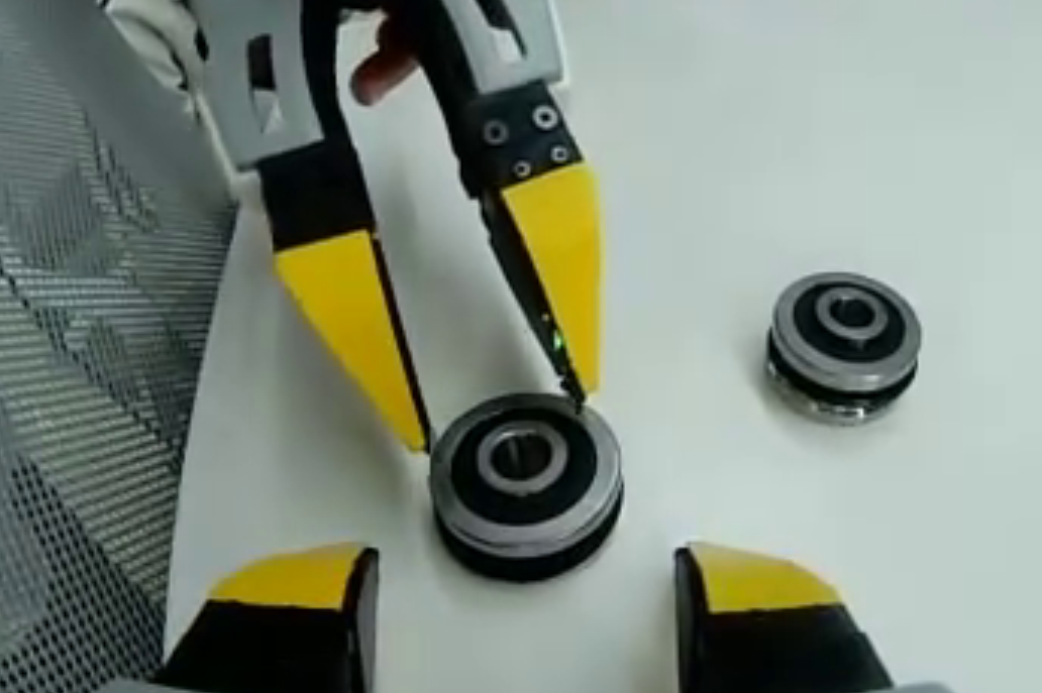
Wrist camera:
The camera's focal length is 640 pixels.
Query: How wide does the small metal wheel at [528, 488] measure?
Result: Approx. 1.6 in
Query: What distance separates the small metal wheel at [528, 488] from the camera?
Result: Approx. 4.9 in
